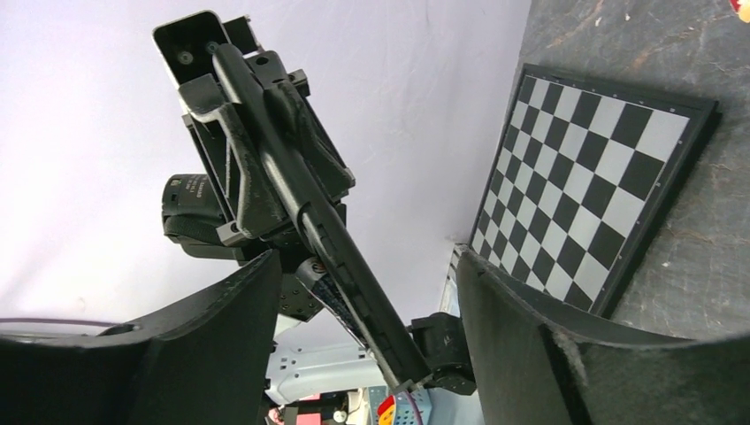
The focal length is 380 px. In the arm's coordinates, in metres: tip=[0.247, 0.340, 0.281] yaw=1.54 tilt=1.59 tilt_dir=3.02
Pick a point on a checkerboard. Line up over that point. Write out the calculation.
Checkerboard: at (601, 177)
Where the gripper would land: right of the picture
Gap right in the picture ≈ -0.073 m
Gap up in the picture ≈ 0.194 m
Picture right, in the arm's axes = (cos(yaw), sin(yaw)) = (cos(1.54), sin(1.54)) = (0.031, 1.000)
Picture up, in the arm's axes = (-sin(yaw), cos(yaw)) = (-1.000, 0.031)
Move = gap right × picture right + gap up × picture up = -0.073 × (0.031, 1.000) + 0.194 × (-1.000, 0.031) = (-0.196, -0.067) m
Goal = tip + move = (0.247, 0.340) + (-0.196, -0.067) = (0.051, 0.273) m
Distance to move = √((-0.196)² + (-0.067)²) = 0.207 m
Already lined up (within 0.02 m)? 0.207 ≥ 0.02, so no
